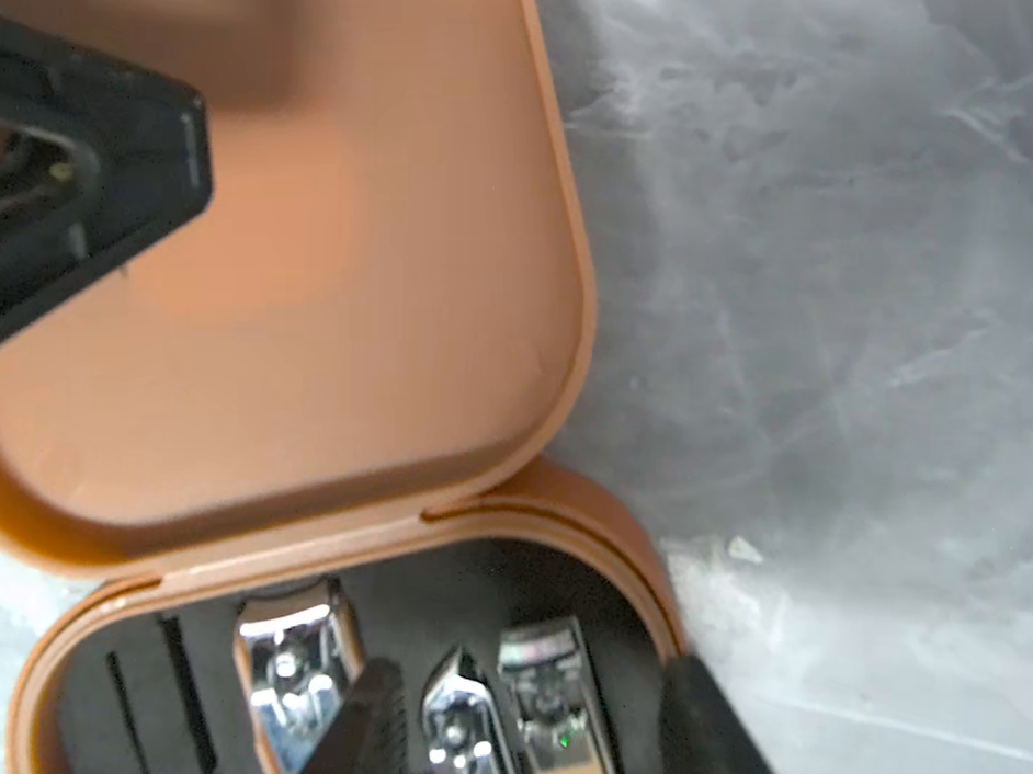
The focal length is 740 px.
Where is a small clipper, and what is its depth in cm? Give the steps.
Pixel: (547, 672)
Edges: (532, 769), (610, 747)
Size in the image = √((610 - 532)² + (769 - 747)²) = 81 px
Real size ≈ 1.3 cm
Depth = focal length · real size / size in the image = 740 · 1.3 / 81 = 11.9 cm
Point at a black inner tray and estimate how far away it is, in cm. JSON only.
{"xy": [438, 600], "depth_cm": 11.6}
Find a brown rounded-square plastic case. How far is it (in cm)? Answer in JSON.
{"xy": [292, 402], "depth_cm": 12.0}
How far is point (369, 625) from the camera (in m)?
0.12
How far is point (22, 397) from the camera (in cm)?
12.1
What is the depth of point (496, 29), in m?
0.12
